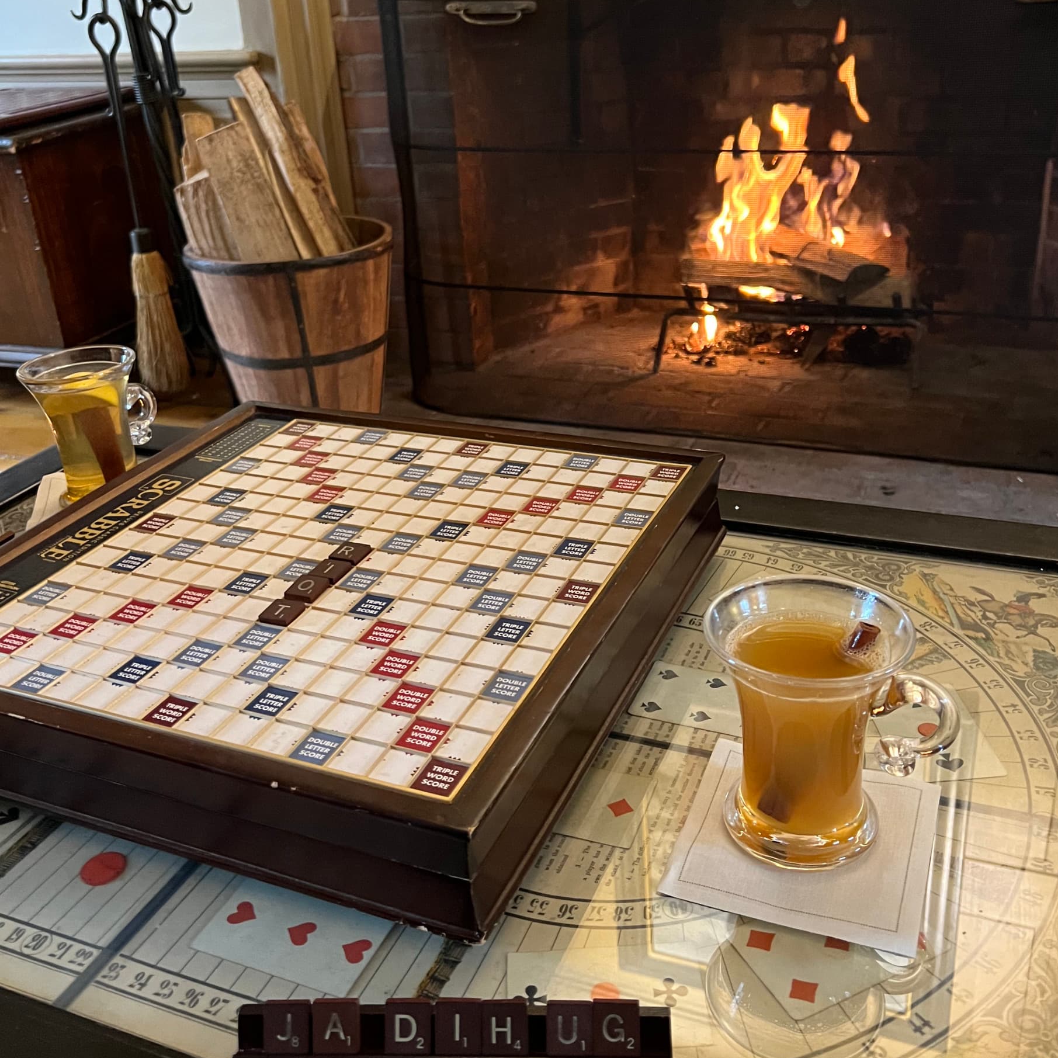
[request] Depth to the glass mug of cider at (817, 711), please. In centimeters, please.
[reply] 73.4 cm from the camera.
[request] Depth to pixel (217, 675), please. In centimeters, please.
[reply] 79.0 cm from the camera.
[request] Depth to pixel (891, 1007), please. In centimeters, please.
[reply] 69.8 cm from the camera.
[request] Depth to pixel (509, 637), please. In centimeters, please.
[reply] 80.6 cm from the camera.
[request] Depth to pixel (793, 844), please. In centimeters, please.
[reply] 74.9 cm from the camera.
